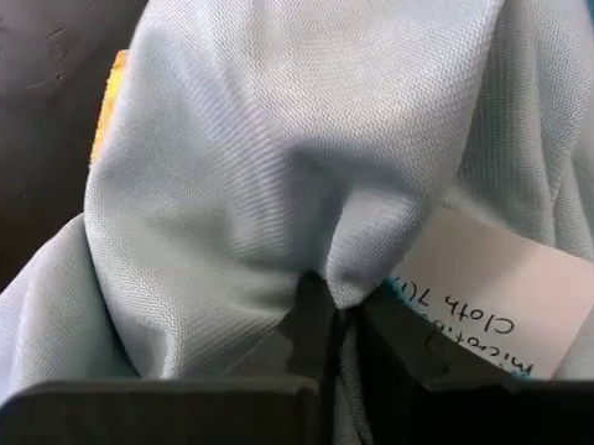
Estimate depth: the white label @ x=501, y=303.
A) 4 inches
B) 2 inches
A
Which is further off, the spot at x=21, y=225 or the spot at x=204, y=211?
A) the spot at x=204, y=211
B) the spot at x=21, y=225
B
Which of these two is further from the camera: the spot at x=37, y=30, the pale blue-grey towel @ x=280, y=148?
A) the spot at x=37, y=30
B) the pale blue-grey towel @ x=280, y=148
A
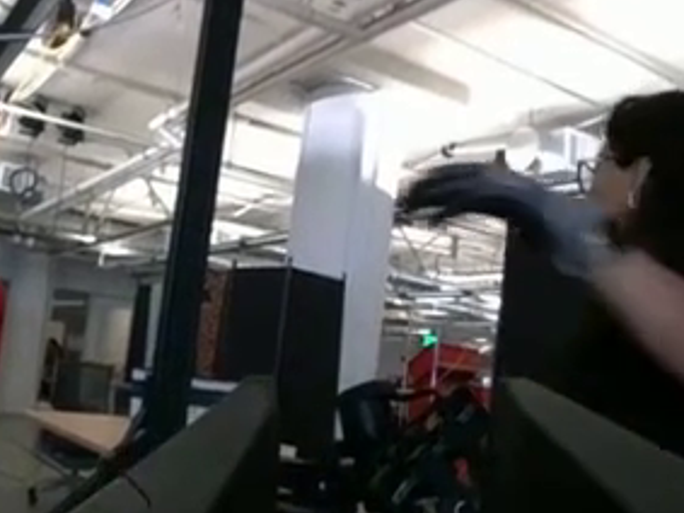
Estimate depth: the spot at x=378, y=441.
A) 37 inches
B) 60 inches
A
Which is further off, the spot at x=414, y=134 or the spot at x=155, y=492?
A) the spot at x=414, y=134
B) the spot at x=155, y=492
A
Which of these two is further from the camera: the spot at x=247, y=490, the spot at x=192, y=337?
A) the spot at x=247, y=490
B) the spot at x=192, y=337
B
